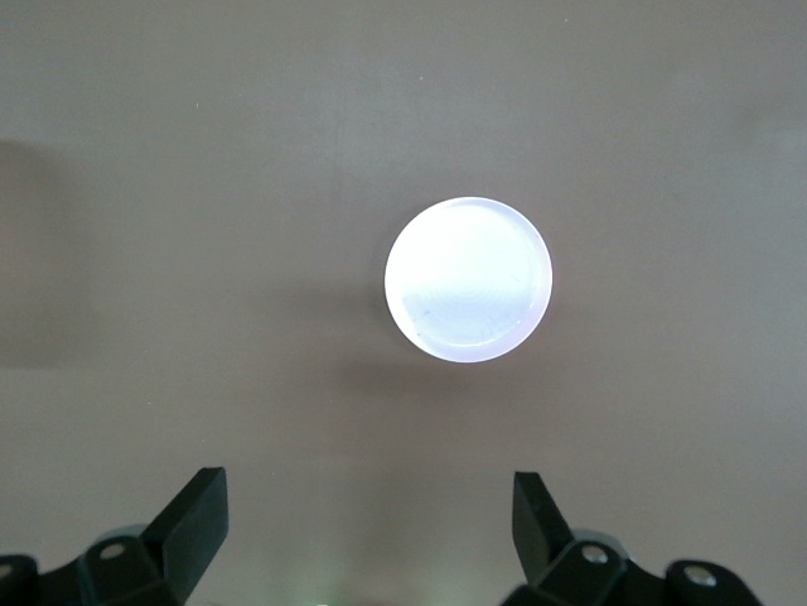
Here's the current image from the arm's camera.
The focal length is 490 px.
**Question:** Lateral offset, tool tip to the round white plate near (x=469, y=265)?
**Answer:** right 8.4 cm

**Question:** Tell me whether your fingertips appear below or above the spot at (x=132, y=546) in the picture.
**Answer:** above

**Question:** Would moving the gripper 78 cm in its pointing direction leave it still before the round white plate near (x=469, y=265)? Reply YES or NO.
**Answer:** NO

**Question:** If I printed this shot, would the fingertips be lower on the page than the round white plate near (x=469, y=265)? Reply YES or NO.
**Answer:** YES

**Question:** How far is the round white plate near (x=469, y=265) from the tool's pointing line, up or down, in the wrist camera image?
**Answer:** up 5.9 cm

